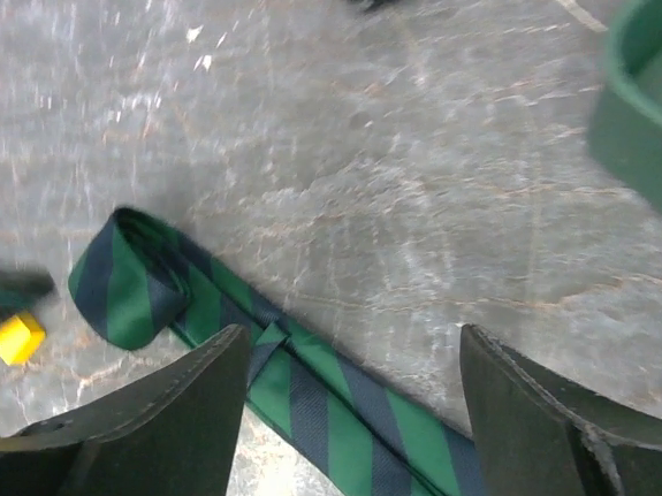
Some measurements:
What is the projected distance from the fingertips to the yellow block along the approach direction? I'd say 0.089 meters.
